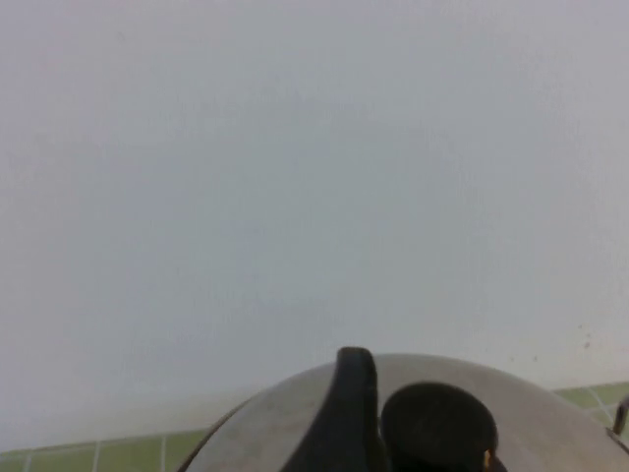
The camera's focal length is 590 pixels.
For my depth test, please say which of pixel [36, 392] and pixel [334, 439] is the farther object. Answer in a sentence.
Between pixel [334, 439] and pixel [36, 392], the one that lies farther from the camera is pixel [36, 392].
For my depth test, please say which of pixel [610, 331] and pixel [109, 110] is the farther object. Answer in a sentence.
Between pixel [109, 110] and pixel [610, 331], the one that lies farther from the camera is pixel [610, 331].
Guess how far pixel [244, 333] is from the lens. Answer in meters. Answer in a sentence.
From the lens, pixel [244, 333] is about 0.445 m away.
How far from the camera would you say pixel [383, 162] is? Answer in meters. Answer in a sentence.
The range from the camera to pixel [383, 162] is 0.398 m.
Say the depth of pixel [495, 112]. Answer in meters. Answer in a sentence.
Pixel [495, 112] is at a depth of 0.392 m.
